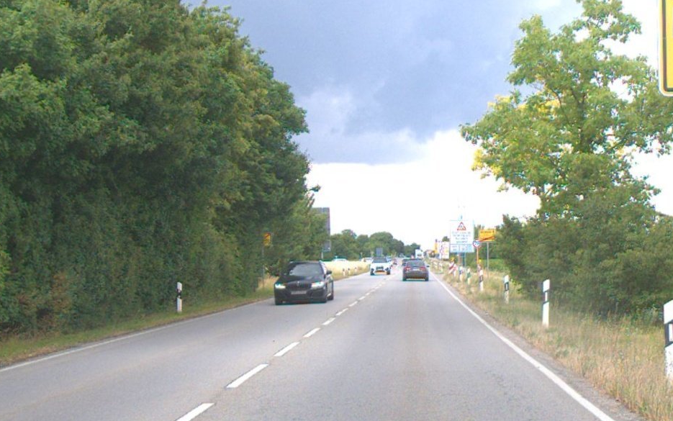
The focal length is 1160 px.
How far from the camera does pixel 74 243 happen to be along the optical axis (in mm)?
26990

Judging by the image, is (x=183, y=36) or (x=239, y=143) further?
(x=239, y=143)

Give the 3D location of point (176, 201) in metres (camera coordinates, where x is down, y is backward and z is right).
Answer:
(-0.25, -34.74, -4.68)

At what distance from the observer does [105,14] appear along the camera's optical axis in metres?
25.8

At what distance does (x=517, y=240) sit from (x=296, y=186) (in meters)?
16.0

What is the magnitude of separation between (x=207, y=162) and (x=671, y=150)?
551 inches

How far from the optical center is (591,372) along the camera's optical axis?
1456 cm

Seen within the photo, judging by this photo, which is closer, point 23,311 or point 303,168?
point 23,311

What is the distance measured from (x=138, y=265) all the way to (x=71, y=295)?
7167mm

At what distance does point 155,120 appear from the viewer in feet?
90.2

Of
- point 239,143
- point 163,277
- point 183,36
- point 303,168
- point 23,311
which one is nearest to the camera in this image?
point 23,311

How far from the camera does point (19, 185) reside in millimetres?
23893

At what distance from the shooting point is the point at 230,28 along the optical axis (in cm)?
3885

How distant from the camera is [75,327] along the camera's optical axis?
27.5 m

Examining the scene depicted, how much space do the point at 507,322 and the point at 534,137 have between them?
13.4 feet

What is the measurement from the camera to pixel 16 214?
23387mm

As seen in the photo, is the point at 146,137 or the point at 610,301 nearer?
the point at 610,301

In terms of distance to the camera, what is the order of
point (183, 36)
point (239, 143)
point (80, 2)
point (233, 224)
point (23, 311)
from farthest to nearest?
point (233, 224)
point (239, 143)
point (183, 36)
point (80, 2)
point (23, 311)

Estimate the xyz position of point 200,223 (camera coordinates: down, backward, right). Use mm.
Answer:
(432, -40510, -4657)

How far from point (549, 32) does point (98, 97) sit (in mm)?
10703

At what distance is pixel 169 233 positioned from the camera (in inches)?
1383

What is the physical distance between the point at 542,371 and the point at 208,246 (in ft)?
90.0

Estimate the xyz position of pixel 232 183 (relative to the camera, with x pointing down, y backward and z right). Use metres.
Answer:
(-0.87, -39.07, -3.44)
